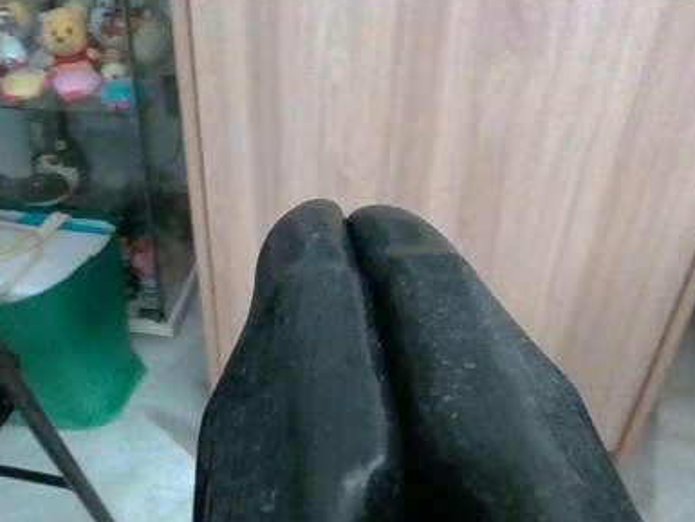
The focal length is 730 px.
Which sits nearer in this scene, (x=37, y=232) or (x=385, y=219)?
(x=385, y=219)

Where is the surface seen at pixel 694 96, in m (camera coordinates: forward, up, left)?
(0.723, 0.154, -0.323)

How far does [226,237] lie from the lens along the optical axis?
0.88m

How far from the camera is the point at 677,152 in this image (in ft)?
2.48

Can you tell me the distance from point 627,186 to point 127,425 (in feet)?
2.55

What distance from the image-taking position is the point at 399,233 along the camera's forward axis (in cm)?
8.1

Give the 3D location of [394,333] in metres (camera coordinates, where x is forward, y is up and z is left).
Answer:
(0.068, -0.007, -0.004)

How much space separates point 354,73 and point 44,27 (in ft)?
1.98

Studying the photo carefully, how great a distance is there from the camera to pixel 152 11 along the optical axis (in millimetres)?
1107

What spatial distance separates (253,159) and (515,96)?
281 mm

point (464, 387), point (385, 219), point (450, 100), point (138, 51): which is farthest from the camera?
point (138, 51)

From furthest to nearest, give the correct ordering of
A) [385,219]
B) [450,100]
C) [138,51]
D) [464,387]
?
1. [138,51]
2. [450,100]
3. [385,219]
4. [464,387]

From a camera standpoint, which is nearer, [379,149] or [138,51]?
[379,149]

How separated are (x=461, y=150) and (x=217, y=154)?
0.865 ft

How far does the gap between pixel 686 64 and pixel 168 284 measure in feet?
2.83

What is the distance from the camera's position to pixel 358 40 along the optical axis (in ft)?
2.37

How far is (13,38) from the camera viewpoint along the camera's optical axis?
112.4cm

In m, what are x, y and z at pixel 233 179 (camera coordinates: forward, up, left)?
(0.827, 0.092, 0.129)

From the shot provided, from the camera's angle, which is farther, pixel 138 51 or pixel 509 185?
pixel 138 51

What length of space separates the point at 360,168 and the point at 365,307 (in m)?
0.74

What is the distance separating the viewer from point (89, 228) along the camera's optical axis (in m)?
1.11

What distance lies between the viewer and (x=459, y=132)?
76.8 cm

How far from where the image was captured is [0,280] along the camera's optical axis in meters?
1.00
